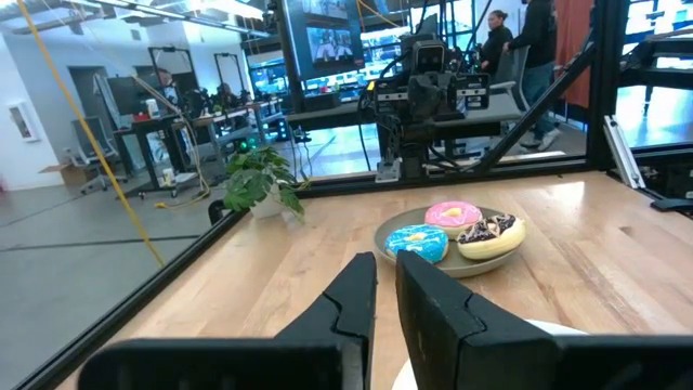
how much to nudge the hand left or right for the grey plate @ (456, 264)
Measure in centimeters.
12.2 cm to the right.
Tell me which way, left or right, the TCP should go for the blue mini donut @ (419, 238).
Right.
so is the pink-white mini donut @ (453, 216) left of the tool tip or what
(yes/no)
No.
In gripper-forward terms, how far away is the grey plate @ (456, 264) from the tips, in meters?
0.285 m.
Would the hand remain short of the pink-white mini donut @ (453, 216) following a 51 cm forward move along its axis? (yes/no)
No.
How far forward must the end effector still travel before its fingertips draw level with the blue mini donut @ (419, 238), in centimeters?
31.7 cm.
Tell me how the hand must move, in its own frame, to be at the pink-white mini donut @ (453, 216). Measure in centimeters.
13.6 cm to the right, then 13.8 cm down, then 36.3 cm forward.
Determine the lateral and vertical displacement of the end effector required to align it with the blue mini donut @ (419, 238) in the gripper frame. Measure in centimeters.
8.0 cm to the right, then 15.1 cm down.
